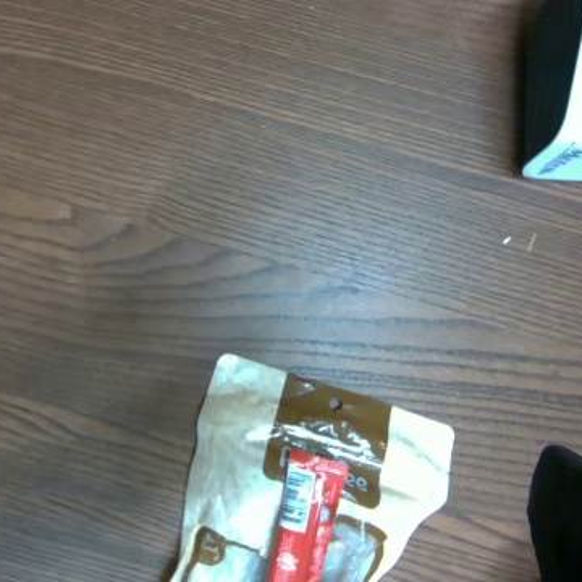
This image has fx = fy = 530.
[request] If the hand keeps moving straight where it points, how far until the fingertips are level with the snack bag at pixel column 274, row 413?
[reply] 18.3 centimetres
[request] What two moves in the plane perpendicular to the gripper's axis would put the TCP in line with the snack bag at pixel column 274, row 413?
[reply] 1.9 centimetres to the right, 13.3 centimetres down
